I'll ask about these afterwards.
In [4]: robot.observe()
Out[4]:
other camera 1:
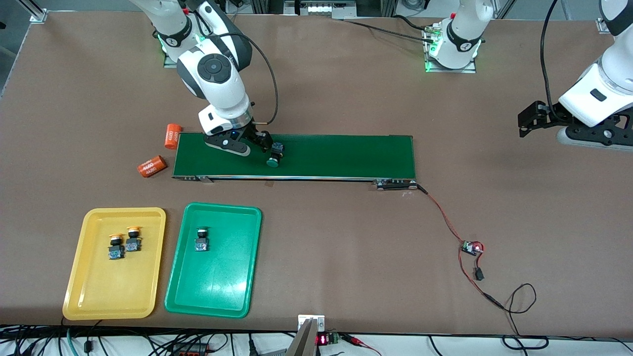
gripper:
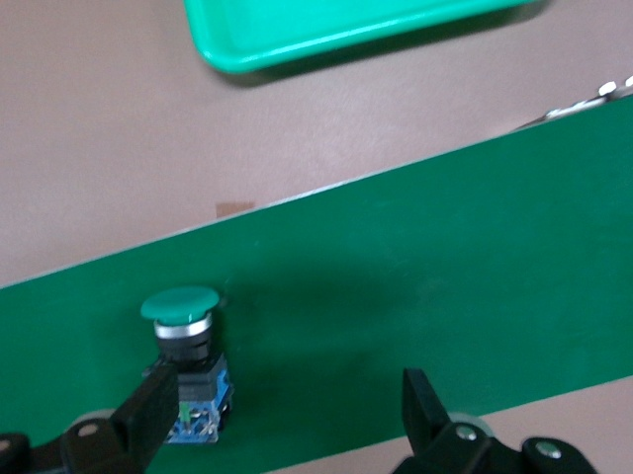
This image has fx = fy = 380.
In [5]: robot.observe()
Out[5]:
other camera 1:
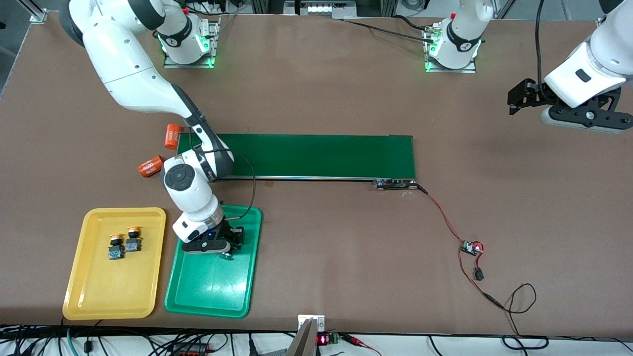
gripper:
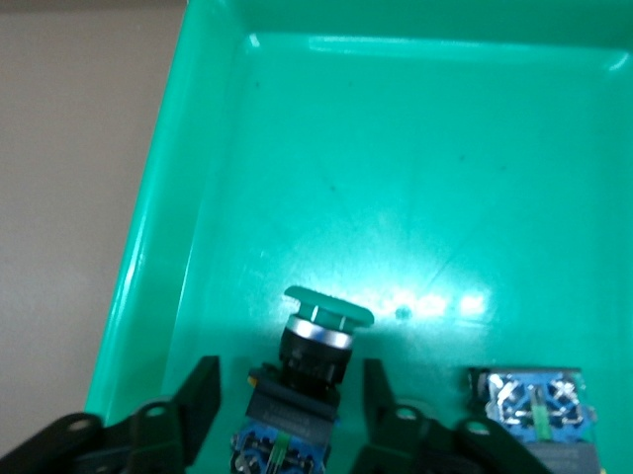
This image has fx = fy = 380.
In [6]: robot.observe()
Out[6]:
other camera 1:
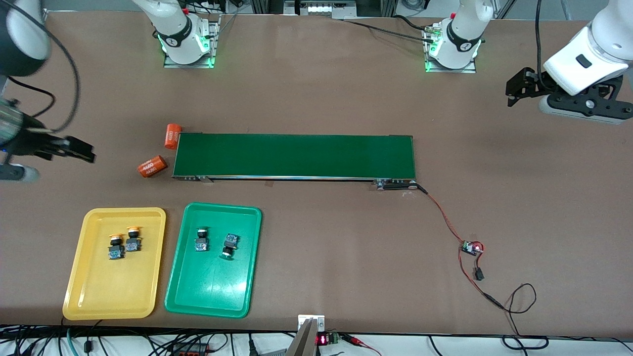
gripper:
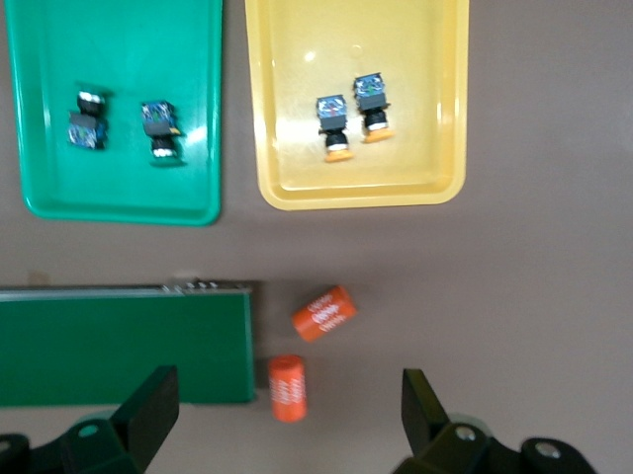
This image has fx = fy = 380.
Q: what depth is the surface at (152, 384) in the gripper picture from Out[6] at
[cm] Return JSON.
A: {"answer_cm": 13.1}
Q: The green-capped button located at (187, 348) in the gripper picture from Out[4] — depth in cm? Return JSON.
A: {"answer_cm": 18.9}
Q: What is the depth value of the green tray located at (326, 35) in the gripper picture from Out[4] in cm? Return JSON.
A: {"answer_cm": 24.6}
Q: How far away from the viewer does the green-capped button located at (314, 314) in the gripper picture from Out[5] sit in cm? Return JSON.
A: {"answer_cm": 15.1}
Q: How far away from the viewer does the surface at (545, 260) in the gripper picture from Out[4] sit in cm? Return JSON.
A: {"answer_cm": 20.6}
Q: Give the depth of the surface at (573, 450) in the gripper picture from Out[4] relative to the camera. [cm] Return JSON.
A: {"answer_cm": 9.6}
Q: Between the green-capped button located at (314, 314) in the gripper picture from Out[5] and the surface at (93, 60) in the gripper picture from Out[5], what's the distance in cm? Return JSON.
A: {"answer_cm": 20.5}
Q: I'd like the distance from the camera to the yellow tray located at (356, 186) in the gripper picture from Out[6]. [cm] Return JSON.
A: {"answer_cm": 51.8}
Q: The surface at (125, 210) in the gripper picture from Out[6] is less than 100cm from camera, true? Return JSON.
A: {"answer": true}
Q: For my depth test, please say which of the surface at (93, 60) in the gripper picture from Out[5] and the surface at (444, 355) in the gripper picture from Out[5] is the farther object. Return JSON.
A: {"answer": "surface at (93, 60) in the gripper picture from Out[5]"}
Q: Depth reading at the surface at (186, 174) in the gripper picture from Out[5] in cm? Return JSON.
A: {"answer_cm": 18.6}
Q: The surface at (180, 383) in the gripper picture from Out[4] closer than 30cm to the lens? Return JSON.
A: {"answer": true}
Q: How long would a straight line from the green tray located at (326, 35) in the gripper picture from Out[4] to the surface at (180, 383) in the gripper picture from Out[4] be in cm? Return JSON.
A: {"answer_cm": 22.4}
